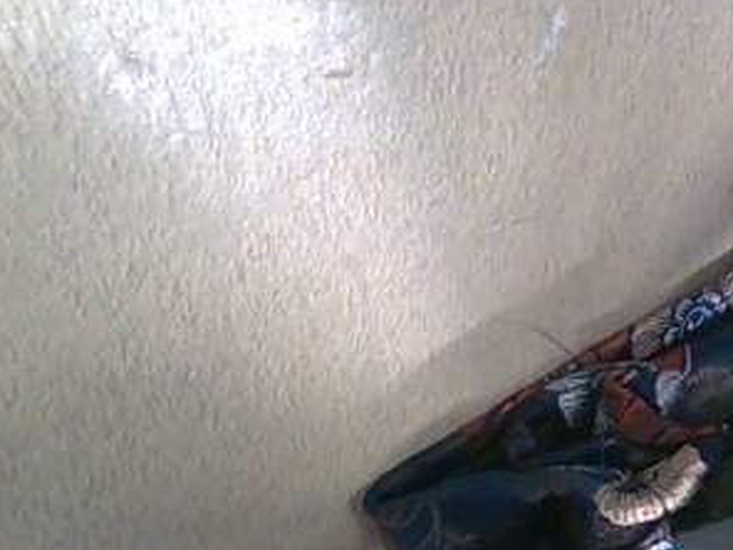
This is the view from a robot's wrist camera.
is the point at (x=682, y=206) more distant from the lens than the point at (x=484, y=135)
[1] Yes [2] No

[1] Yes

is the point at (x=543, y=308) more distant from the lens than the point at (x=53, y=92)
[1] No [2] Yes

[2] Yes

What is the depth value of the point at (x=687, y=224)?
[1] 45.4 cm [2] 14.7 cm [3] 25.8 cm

[2] 14.7 cm

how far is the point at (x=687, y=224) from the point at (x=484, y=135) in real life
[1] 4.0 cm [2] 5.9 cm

[1] 4.0 cm

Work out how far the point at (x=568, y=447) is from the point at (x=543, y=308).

1.9 cm

